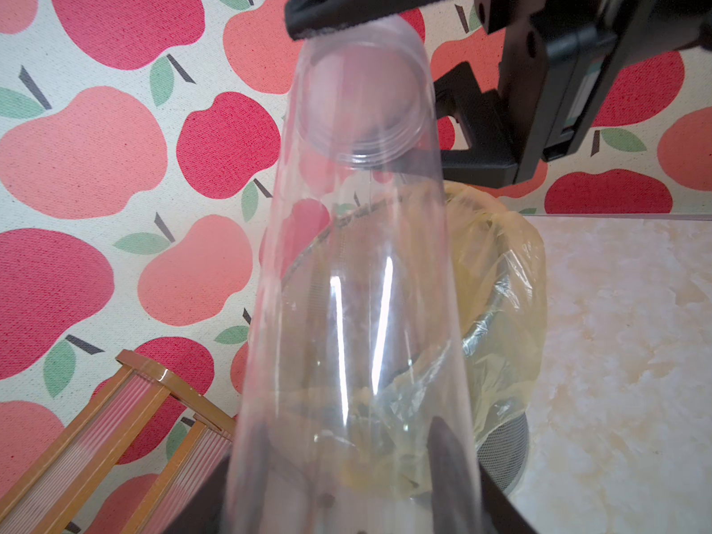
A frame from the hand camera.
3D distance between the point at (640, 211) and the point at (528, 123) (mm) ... 640
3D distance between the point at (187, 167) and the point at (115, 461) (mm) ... 382
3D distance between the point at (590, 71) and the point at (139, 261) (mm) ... 516
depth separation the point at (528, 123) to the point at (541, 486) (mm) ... 222
